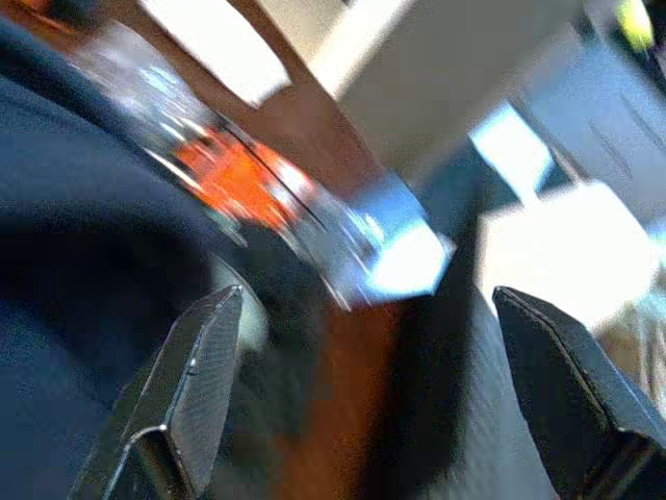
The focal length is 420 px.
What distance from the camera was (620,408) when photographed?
6.7 cm

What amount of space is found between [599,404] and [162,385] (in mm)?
73

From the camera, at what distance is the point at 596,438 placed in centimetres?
6.8

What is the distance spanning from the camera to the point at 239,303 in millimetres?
107

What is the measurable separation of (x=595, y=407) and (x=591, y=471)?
0.035ft

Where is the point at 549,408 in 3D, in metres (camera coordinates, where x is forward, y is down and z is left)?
(0.082, 0.032, -0.042)

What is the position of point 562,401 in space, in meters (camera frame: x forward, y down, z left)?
(0.078, 0.029, -0.042)

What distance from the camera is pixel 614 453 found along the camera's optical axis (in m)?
0.066

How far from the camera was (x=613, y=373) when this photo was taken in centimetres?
7.5

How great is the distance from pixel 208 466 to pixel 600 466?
69 mm

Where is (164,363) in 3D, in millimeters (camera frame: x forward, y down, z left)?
(76, 21, 30)

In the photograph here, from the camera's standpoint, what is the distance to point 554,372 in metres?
0.081

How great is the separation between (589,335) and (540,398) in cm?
1.6

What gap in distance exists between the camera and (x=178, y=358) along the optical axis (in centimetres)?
7.7

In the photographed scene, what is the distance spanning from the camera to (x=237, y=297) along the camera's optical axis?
0.106 meters

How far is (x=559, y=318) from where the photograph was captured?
0.090 metres

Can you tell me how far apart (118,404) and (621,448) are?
8.1cm
